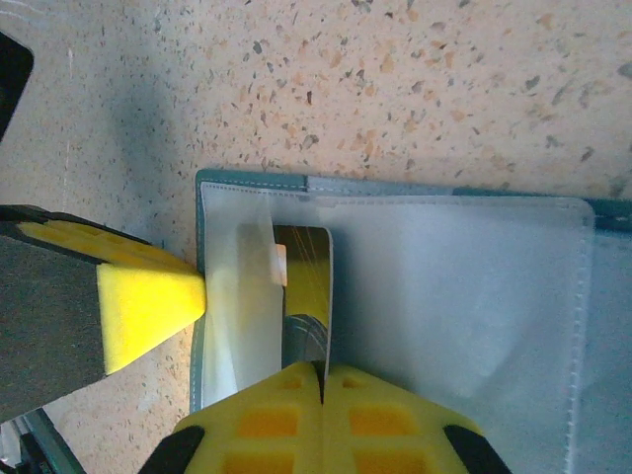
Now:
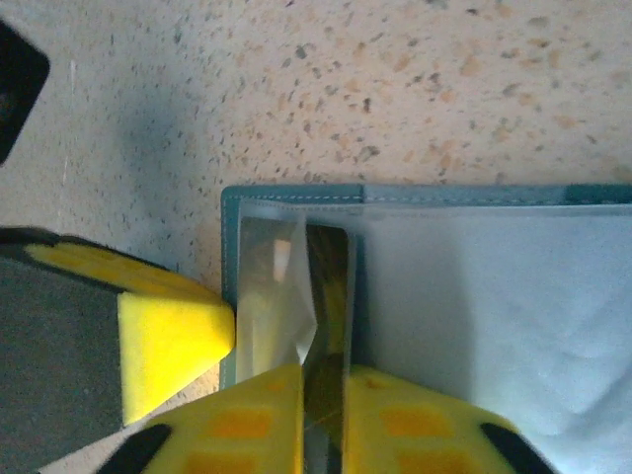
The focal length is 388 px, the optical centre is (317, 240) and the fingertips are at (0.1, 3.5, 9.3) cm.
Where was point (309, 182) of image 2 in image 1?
[265, 167]
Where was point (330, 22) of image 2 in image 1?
[280, 20]
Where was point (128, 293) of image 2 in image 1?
[106, 264]
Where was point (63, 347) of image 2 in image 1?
[52, 308]
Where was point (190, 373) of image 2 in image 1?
[165, 332]
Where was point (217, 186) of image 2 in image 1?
[193, 169]
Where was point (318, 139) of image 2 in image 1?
[272, 128]
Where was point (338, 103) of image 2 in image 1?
[287, 95]
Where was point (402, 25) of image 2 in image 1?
[336, 25]
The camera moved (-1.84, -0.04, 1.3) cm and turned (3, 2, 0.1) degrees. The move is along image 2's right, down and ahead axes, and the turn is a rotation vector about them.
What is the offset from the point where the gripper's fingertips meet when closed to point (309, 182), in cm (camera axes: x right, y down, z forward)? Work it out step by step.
In image 1: (265, 167)
Lens distortion: small
Corrected for the turn = (265, 167) rotated by (-3, -2, -0.1) degrees = (252, 188)
Disparity in x = 252 − 309 = -57 px
Pixels from centre = 252 − 317 = -65 px
Depth = (focal length × move right − pixels from centre × move ahead) / disparity = (388 × (-1.84) − (-65) × 1.3) / (-57) = (-713.92 − (-84.5)) / (-57) = -629.42 / (-57) = 11.0 cm
Right of the camera = (x − centre x) × depth / focal length = (309 − 317) × 11.0 / 388 = -0.2 cm
Down from the camera = (y − centre y) × depth / focal length = (182 − 240) × 11.0 / 388 = -1.6 cm
From the fingertips = (right, down, depth) − fingertips = (-0.2, -1.6, 11.0) − (0.1, 3.5, 9.3) = (-0.3, -5.1, 1.7) cm
Would the fingertips close on that exact spot? no
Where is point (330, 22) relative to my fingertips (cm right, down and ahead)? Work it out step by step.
In image 1: (280, 20)
Lens distortion: small
Corrected for the turn = (280, 20) rotated by (-3, -2, -0.1) degrees = (267, 45)
Disparity in x = 267 − 330 = -63 px
Pixels from centre = 267 − 317 = -50 px
Depth = (focal length × move right − pixels from centre × move ahead) / disparity = (388 × (-1.84) − (-50) × 1.3) / (-63) = (-713.92 − (-65)) / (-63) = -648.92 / (-63) = 10.3 cm
Right of the camera = (x − centre x) × depth / focal length = (330 − 317) × 10.3 / 388 = 0.3 cm
Down from the camera = (y − centre y) × depth / focal length = (22 − 240) × 10.3 / 388 = -5.8 cm
From the fingertips = (right, down, depth) − fingertips = (0.3, -5.8, 10.3) − (0.1, 3.5, 9.3) = (0.2, -9.3, 1.0) cm
Would the fingertips close on that exact spot? no
